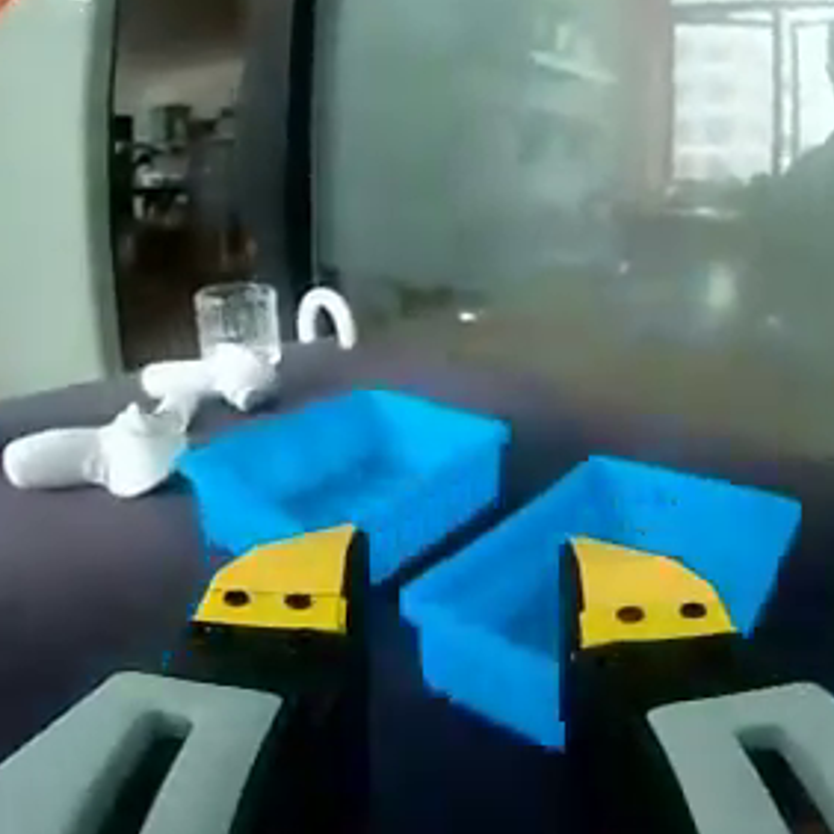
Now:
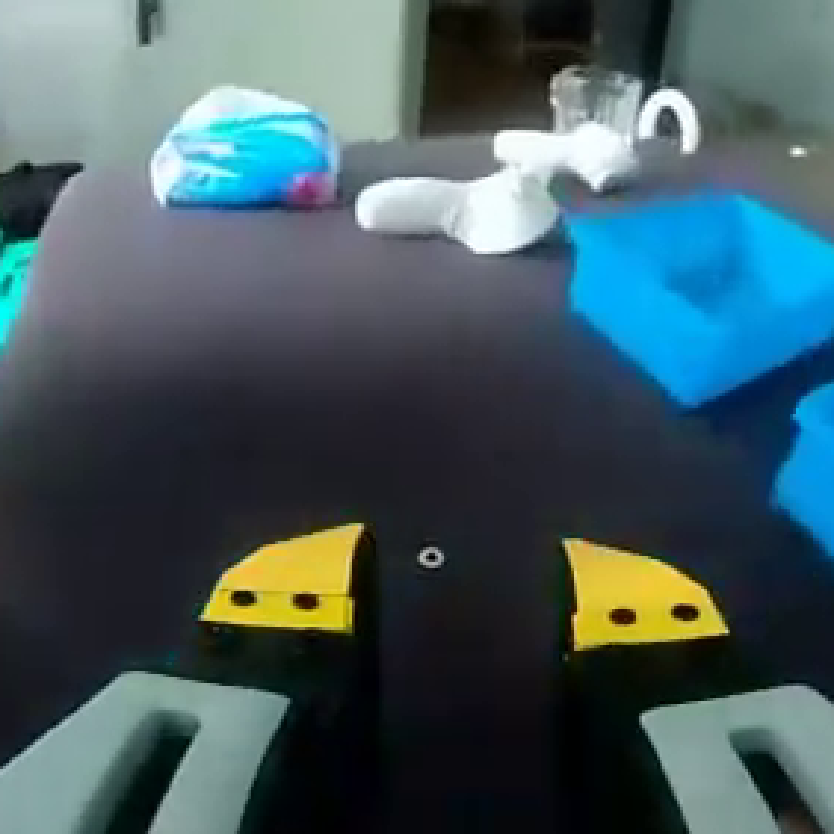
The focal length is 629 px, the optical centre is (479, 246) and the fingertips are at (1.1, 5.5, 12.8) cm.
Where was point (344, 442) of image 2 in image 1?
out of view
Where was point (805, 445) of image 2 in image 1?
[428, 635]
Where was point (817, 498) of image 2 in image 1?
[463, 681]
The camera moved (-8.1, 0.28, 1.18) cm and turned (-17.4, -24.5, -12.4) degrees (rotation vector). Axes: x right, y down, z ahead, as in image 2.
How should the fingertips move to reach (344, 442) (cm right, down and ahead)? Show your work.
In image 1: out of view, so can't triangulate
Estimated depth ≈ 25.4 cm
Right of the camera ≈ -5.8 cm
Down from the camera ≈ 8.3 cm
From the fingertips = (right, down, depth) - fingertips = (-5.8, 8.3, 25.4) - (1.1, 5.5, 12.8) = (-6.9, 2.8, 12.6) cm
Would the fingertips close on that exact spot? no
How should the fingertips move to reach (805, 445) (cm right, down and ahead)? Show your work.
In image 1: (428, 635)
Lens distortion: too large to triangulate
Estimated depth ≈ 22.2 cm
Right of the camera ≈ 13.2 cm
Down from the camera ≈ 8.1 cm
From the fingertips = (right, down, depth) - fingertips = (13.2, 8.1, 22.2) - (1.1, 5.5, 12.8) = (12.1, 2.6, 9.4) cm
Would the fingertips close on that exact spot? no
